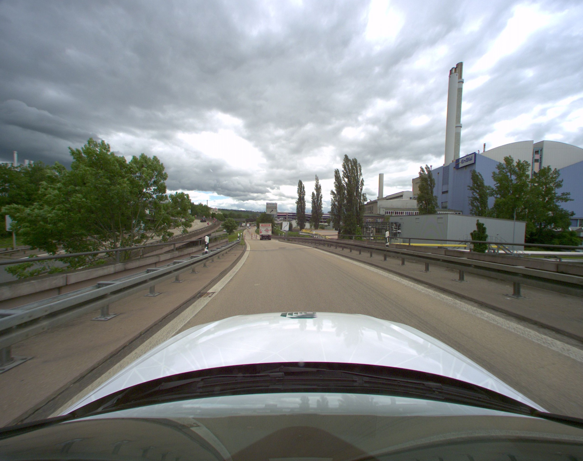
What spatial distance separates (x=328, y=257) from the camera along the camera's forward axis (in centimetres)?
1176

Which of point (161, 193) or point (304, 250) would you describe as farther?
point (304, 250)

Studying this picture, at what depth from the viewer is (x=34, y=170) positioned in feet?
205

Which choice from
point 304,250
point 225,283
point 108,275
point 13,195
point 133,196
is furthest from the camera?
point 13,195

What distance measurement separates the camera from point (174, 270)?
5.55 meters

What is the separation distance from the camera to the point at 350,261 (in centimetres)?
1027

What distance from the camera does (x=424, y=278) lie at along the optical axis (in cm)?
602

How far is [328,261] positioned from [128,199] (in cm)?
1036

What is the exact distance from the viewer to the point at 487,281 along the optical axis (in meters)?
5.58

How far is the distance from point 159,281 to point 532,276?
7.20m

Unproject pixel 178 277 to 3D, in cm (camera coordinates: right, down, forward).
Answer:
(-346, 140, 645)

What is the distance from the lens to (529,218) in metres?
54.8

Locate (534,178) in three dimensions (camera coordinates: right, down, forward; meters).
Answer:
(59.30, -12.38, 54.20)

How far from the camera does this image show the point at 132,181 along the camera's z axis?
35.0ft

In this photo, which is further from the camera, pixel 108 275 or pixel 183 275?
pixel 183 275

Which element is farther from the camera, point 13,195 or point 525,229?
point 13,195

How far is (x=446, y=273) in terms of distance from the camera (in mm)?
6647

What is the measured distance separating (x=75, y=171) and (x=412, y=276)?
14442 mm

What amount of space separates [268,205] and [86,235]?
4446cm

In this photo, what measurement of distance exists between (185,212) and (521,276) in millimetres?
15015

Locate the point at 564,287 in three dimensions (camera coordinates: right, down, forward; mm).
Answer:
(4188, 888, 3401)

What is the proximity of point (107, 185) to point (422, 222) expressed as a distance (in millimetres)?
65123

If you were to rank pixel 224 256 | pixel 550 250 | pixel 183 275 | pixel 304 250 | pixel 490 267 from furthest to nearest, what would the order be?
pixel 550 250 > pixel 304 250 > pixel 224 256 > pixel 183 275 > pixel 490 267
